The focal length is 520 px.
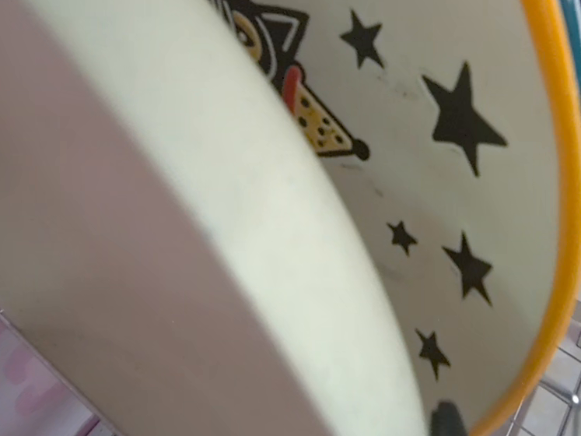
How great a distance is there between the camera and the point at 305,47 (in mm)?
108

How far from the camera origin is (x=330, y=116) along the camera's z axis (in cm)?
11.5

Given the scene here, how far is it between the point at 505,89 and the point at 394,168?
39 millimetres

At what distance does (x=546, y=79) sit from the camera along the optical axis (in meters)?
0.06

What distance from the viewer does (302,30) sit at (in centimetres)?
10.6

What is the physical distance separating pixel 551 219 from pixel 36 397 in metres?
0.51

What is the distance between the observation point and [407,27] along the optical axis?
0.271 feet

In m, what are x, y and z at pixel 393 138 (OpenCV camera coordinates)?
(0.021, -0.015, 0.102)

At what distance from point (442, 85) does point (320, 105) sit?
3.7 cm

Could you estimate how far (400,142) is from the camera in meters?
0.10

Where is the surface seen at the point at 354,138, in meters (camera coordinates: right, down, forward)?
(0.014, -0.016, 0.113)

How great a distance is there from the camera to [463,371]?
0.12 metres

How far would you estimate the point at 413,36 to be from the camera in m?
0.08

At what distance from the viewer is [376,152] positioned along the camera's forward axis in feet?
0.36

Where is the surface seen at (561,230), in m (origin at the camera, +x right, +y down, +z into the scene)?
(0.041, 0.002, 0.074)
